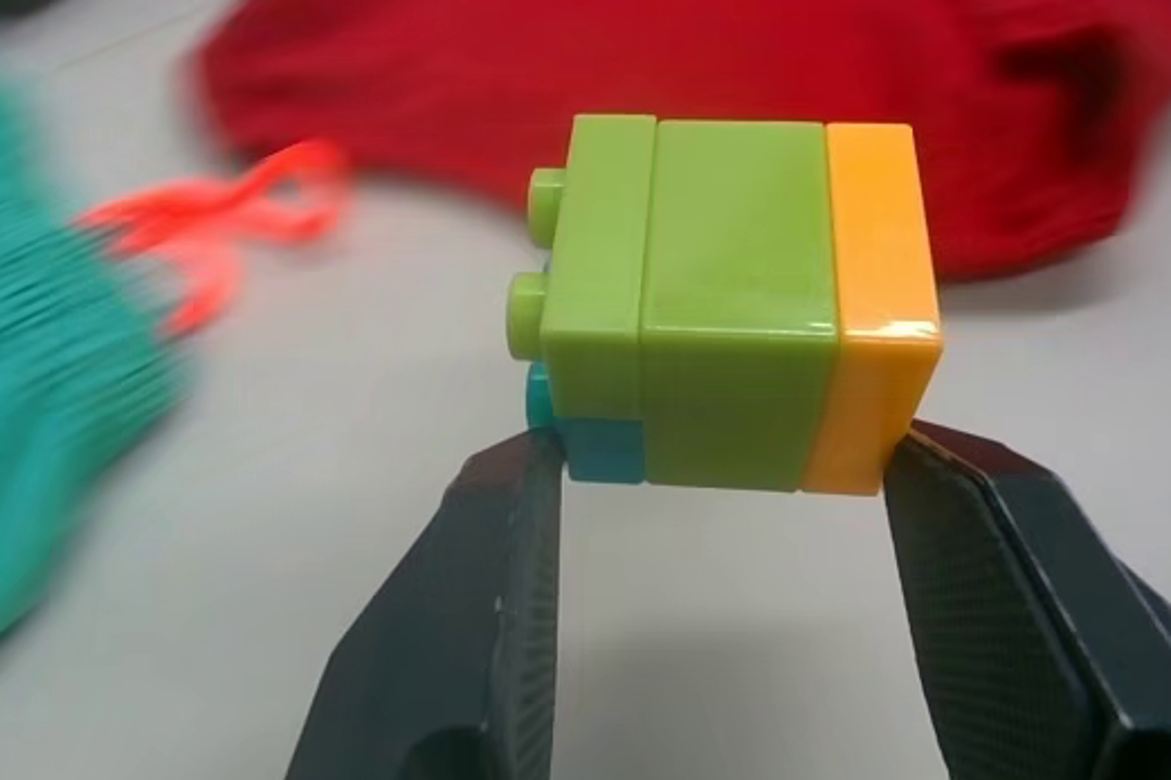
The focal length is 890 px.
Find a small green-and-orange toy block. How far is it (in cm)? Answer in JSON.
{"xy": [727, 322], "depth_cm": 8.3}
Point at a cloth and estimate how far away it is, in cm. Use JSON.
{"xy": [37, 374], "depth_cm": 17.0}
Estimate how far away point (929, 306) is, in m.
0.084
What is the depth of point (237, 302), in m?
0.218
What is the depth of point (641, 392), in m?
0.089
